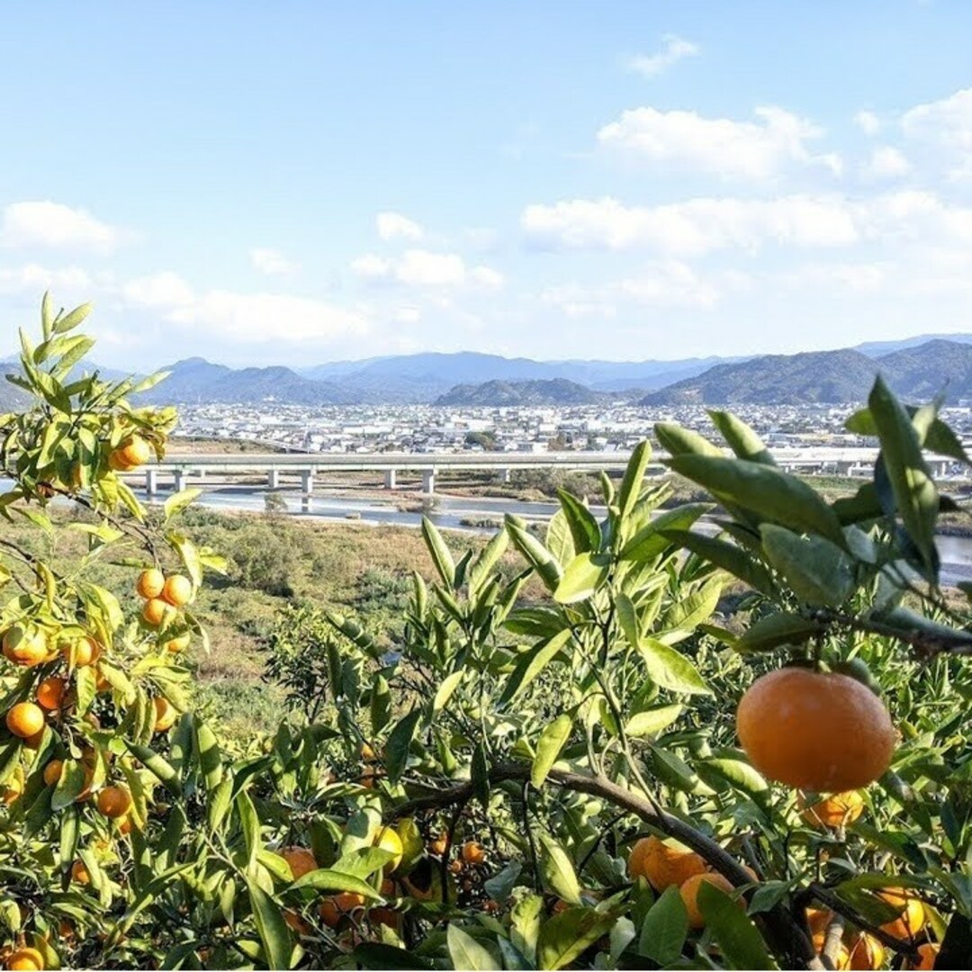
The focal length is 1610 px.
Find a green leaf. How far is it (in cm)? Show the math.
Location: (906, 472)
Endpoints: (878, 375), (935, 578)
Size in pixels = √((935 - 878)² + (578 - 375)²) = 211 px
Real size ≈ 8.0 cm
Distance from the camera = focal length · real size / size in pixels = 1610 · 8.0 / 211 = 61.0 cm
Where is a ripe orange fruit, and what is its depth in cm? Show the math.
Location: (815, 730)
Endpoints: (738, 708), (894, 751)
Size in pixels = √((894 - 738)² + (751 - 708)²) = 162 px
Real size ≈ 7.1 cm
Distance from the camera = focal length · real size / size in pixels = 1610 · 7.1 / 162 = 70.6 cm
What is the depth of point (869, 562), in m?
0.635
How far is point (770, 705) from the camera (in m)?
0.711
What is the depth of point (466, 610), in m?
1.001
